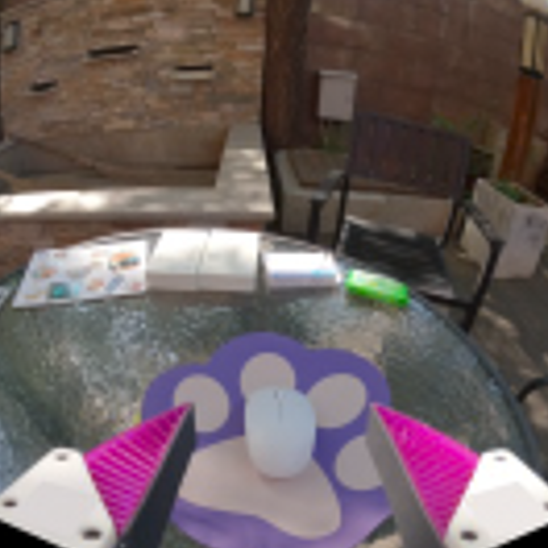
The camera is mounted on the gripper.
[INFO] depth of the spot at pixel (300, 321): 0.448m
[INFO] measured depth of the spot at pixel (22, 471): 0.235m
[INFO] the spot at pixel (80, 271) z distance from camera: 0.499m
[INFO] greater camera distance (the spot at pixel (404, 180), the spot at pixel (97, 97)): the spot at pixel (97, 97)
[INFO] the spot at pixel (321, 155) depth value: 2.791m
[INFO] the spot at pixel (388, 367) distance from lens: 0.391m
